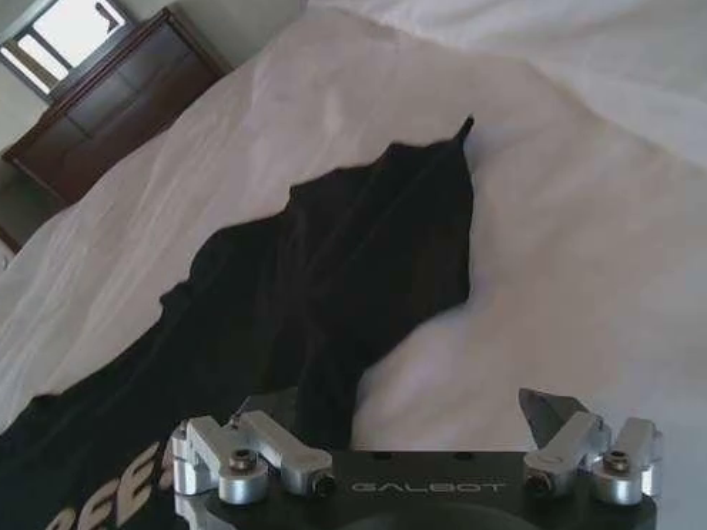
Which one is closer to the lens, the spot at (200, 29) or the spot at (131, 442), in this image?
The spot at (131, 442)

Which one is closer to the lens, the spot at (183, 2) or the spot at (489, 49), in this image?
The spot at (489, 49)

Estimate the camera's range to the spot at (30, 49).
3.11 metres

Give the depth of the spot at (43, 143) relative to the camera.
2.94 metres

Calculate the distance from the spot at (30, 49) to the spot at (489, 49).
3.39 metres

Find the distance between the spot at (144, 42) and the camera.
2.80 metres

